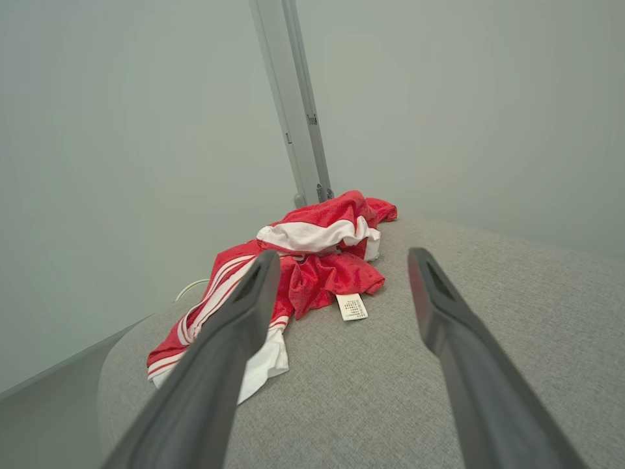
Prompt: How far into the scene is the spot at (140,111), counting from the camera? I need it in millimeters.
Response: 842 millimeters.

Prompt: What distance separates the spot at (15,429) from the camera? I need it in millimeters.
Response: 805 millimeters.

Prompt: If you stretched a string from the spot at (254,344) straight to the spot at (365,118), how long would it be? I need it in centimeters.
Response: 92.1 centimeters.

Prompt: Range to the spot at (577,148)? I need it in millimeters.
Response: 538 millimeters.

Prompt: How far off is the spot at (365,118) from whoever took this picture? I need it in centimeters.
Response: 91.6 centimeters.

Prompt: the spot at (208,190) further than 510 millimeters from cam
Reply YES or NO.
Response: YES.

